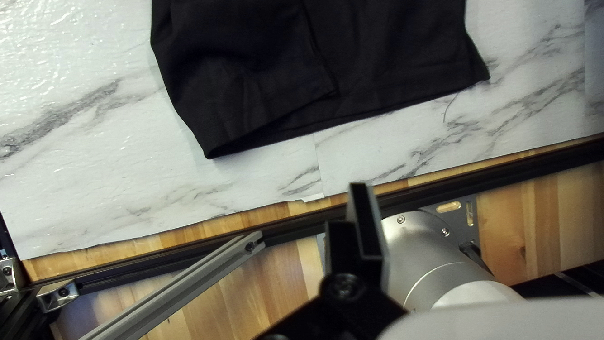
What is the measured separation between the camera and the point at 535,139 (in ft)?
1.75

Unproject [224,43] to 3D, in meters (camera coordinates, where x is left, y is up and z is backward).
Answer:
(0.071, 0.114, -0.441)

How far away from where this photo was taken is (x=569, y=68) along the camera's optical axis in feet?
1.71

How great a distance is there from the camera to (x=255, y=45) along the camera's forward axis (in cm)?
44.9

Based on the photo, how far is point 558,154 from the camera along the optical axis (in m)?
0.54

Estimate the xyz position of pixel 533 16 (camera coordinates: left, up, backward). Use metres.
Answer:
(-0.239, 0.157, -0.500)

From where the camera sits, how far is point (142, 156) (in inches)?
18.11

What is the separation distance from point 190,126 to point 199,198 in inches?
2.97

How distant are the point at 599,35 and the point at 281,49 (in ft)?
1.13

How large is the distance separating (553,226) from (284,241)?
330 millimetres

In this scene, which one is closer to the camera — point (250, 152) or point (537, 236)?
point (250, 152)

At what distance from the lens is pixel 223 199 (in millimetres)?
484

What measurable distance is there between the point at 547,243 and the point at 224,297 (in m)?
0.39

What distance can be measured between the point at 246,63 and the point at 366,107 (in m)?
0.13

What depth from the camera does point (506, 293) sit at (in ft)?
1.16

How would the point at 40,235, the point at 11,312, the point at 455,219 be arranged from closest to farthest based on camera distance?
1. the point at 11,312
2. the point at 40,235
3. the point at 455,219

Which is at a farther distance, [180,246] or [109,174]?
[180,246]

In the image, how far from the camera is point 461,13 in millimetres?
481

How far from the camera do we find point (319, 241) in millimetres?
518

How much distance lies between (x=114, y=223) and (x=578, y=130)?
1.679ft

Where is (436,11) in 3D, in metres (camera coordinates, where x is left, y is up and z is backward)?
(-0.133, 0.155, -0.478)

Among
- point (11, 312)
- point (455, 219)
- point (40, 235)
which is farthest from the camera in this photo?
point (455, 219)
